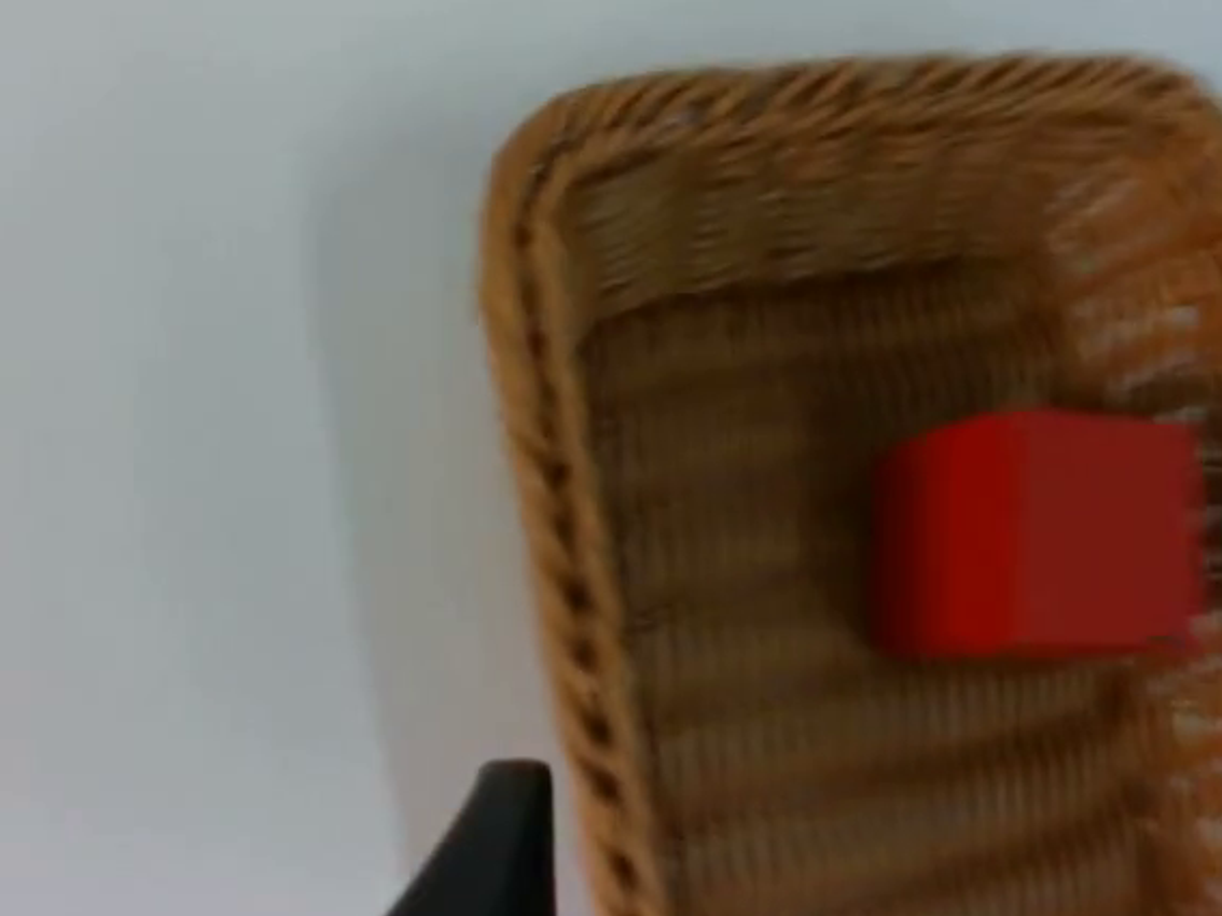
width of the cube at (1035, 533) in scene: 5.0 cm.
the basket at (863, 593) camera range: 31.4 cm.
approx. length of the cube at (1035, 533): 7.0 cm.
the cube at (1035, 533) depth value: 26.9 cm.
